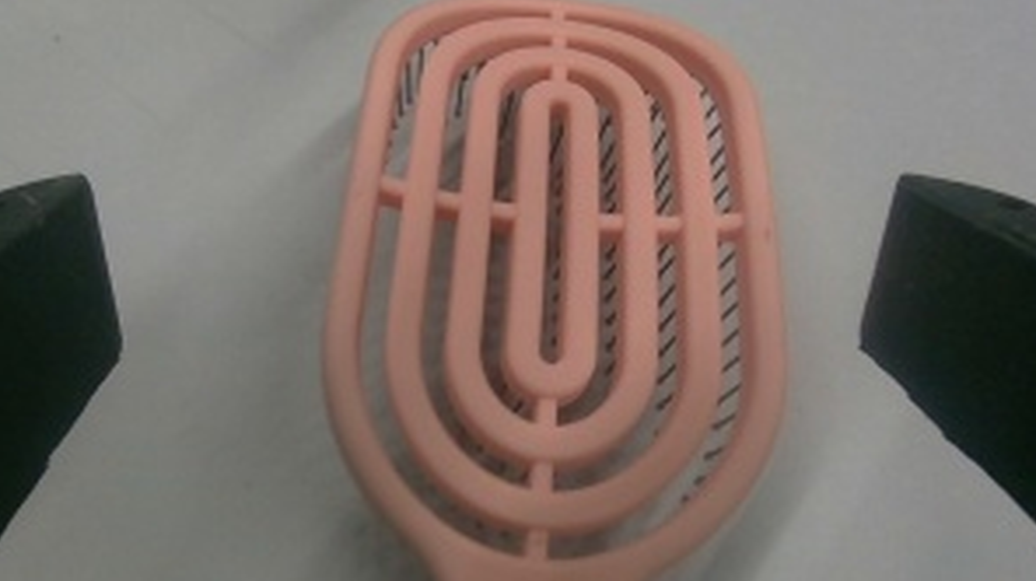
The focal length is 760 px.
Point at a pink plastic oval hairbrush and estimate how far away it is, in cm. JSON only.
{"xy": [558, 344], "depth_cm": 12.5}
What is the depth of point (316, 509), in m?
0.14
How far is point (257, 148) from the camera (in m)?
0.17
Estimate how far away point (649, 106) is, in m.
0.15
